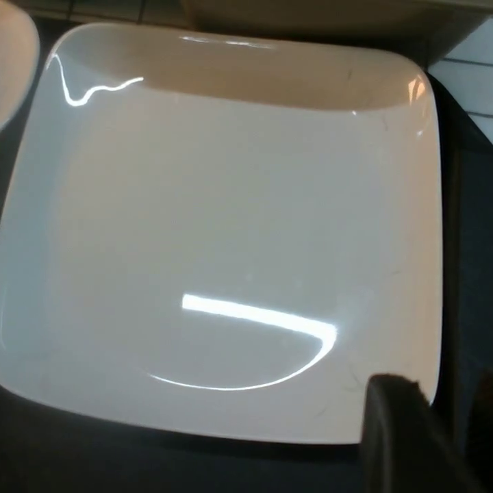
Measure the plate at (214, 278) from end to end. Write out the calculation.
True size ~ 24.8 cm
Edges: (2, 213), (441, 258)
Size in the image = sqrt((441 - 2)**2 + (258 - 213)**2) = 441 px
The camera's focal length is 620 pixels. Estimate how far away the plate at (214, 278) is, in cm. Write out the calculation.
Distance = focal length * true size / size in the image = 620 * 24.8 / 441 = 34.9 cm
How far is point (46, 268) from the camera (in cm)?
35.0
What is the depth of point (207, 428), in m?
0.317
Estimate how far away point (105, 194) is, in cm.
36.7
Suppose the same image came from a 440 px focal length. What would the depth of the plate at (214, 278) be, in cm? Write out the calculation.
Distance = focal length * true size / size in the image = 440 * 24.8 / 441 = 24.7 cm
